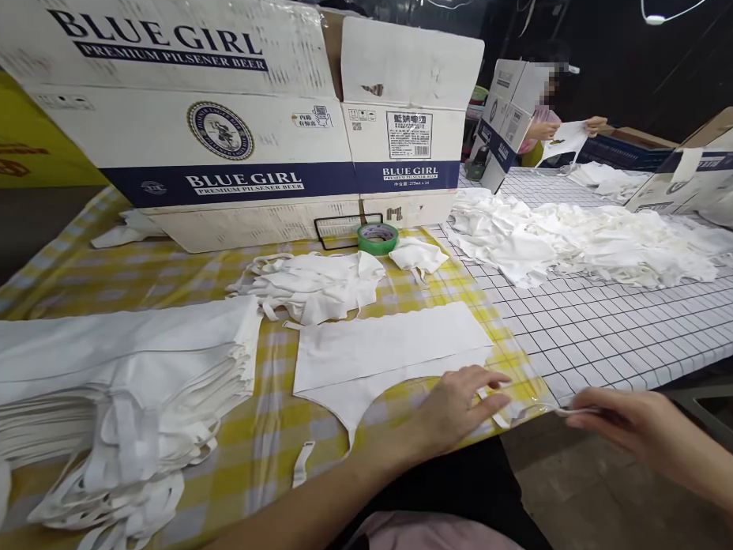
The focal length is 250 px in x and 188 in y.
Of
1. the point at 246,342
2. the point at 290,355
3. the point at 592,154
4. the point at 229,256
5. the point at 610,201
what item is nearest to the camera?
the point at 246,342

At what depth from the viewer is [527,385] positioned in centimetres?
35.9

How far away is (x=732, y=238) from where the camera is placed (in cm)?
58.7

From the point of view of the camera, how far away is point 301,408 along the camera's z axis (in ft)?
1.266

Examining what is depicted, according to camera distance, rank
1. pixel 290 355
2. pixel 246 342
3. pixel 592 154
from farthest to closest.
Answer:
pixel 592 154
pixel 290 355
pixel 246 342

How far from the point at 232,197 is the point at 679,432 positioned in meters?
0.710

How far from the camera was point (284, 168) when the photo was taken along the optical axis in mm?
506

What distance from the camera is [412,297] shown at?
0.510m

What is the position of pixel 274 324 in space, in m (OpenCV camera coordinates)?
(-0.143, 0.111, 0.490)

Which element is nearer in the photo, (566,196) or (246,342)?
(246,342)

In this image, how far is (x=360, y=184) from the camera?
541 mm

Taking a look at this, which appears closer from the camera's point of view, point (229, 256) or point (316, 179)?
point (316, 179)

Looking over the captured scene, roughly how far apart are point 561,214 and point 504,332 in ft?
1.708

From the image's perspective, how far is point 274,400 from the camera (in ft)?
1.308

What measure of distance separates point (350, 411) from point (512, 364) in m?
0.268

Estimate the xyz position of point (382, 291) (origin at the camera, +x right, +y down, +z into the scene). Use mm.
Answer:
(40, 44, 535)

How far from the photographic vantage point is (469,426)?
9.51 inches

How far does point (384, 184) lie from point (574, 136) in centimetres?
107.5

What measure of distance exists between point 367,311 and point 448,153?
0.478 metres

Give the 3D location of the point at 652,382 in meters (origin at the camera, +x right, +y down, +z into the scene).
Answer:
(0.518, 0.270, 0.342)

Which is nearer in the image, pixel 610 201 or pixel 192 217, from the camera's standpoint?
pixel 192 217

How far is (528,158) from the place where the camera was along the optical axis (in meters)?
1.783

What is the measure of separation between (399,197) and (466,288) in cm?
32.0
